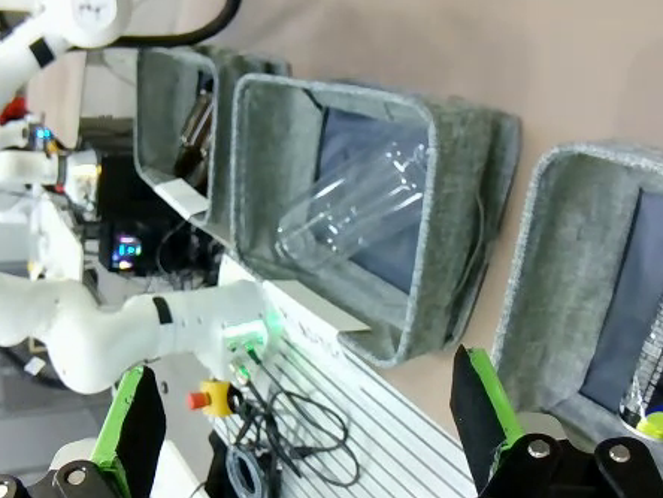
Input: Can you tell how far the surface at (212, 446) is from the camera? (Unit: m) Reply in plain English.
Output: The distance from the camera to the surface at (212, 446) is 1.247 m.
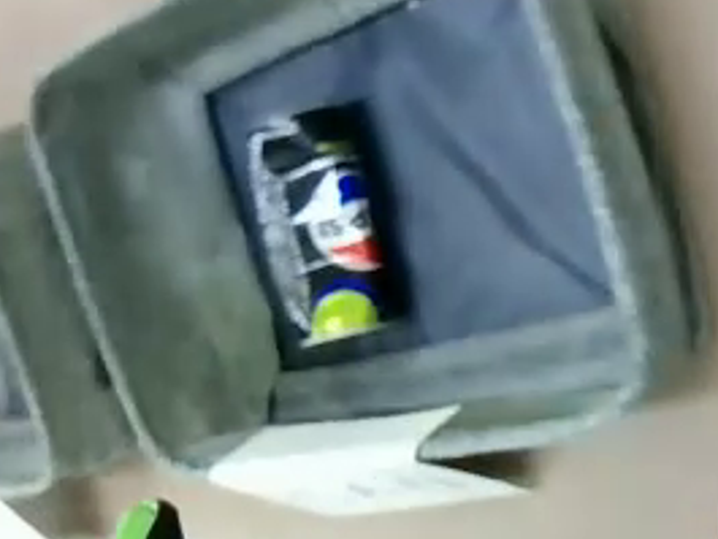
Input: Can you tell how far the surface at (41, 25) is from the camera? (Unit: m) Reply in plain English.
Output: The distance from the camera to the surface at (41, 25) is 0.638 m.
